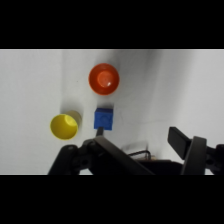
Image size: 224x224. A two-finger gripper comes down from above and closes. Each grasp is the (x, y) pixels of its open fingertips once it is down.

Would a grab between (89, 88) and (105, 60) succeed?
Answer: Yes

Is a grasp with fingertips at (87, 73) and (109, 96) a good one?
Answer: Yes

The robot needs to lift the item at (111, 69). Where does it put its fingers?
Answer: [[97, 94], [102, 62]]

